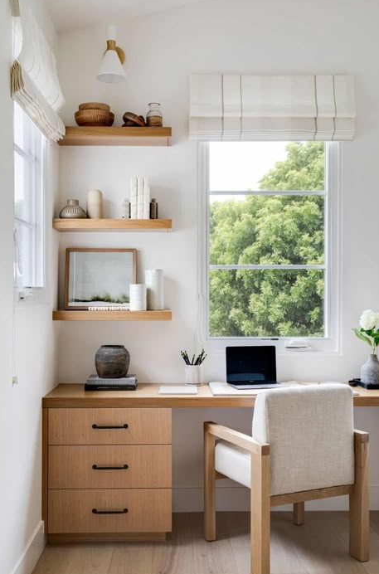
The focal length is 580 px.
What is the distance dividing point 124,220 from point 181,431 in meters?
1.28

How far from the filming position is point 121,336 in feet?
11.2

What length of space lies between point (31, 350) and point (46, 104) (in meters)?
1.19

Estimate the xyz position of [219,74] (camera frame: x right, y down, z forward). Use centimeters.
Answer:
(18, -125, 339)

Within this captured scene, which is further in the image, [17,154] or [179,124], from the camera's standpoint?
[179,124]

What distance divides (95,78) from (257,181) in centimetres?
112

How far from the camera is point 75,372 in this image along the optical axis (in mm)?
3380

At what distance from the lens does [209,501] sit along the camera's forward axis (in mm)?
2951

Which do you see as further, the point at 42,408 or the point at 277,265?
the point at 277,265

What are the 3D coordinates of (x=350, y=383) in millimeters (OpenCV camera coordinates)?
(913, 548, 3286)

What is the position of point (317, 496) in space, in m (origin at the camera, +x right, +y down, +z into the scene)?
(0.58, 0.95, 2.62)

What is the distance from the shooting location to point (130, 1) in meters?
3.16

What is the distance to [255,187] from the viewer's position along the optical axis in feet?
11.4

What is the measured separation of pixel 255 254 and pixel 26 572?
2.05 m

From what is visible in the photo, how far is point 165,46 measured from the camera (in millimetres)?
3396

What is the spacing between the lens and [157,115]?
10.6ft

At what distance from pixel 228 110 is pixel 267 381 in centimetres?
156

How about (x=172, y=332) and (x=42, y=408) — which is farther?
(x=172, y=332)

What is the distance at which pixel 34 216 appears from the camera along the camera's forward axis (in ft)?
9.73

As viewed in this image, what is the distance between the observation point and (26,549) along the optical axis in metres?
2.58

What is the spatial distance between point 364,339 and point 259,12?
2.00 metres
